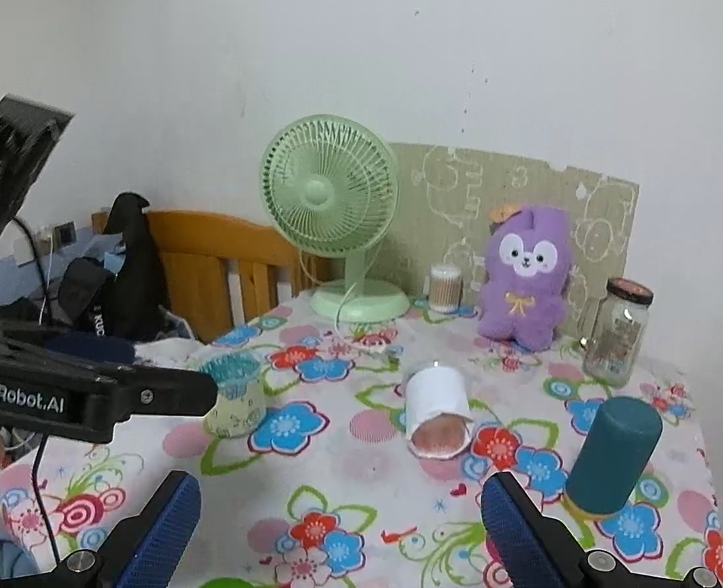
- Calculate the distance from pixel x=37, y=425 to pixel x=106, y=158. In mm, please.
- About 1411 millimetres apart.
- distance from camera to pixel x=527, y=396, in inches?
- Pixel x=527, y=396 sits about 18.4 inches away.
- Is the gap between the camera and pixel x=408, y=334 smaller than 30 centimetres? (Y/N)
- N
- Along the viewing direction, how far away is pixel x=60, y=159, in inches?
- The depth is 43.7 inches.
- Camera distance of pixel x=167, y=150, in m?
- 0.989 metres from the camera.
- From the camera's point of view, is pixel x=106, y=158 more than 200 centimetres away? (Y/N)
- N
